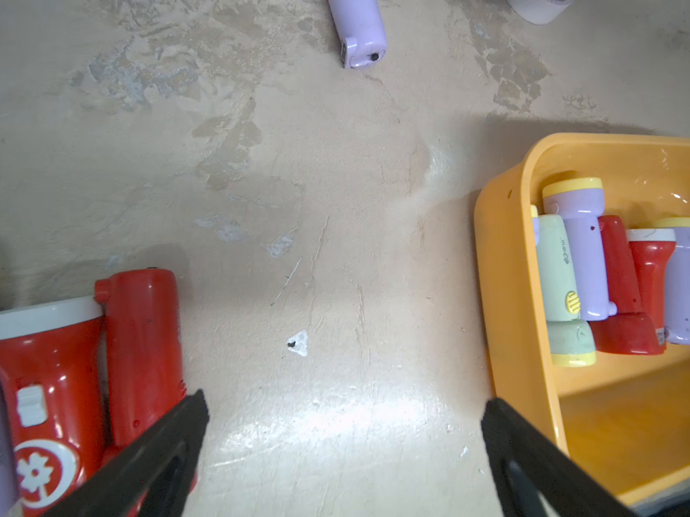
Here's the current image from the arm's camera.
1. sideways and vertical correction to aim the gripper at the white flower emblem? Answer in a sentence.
Move the gripper 15.2 cm left and 6.6 cm down.
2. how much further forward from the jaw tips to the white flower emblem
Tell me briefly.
1.8 cm from the fingertips.
